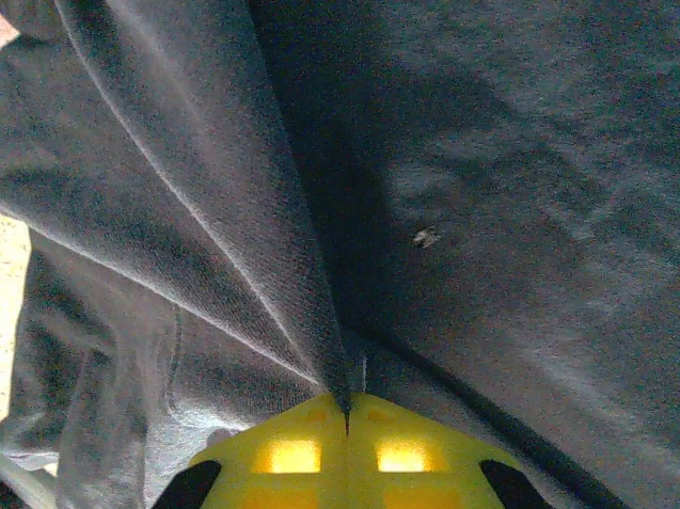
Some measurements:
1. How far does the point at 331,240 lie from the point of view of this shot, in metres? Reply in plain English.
The point at 331,240 sits 0.17m from the camera.
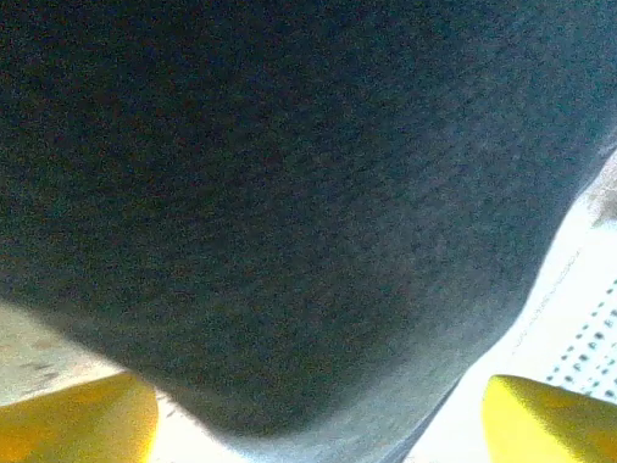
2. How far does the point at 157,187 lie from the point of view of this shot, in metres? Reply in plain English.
The point at 157,187 sits 0.07m from the camera.
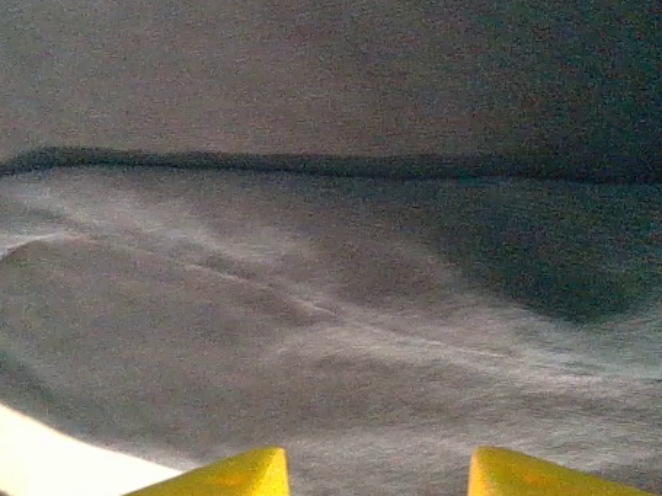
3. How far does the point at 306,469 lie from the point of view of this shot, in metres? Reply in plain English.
The point at 306,469 sits 0.18m from the camera.
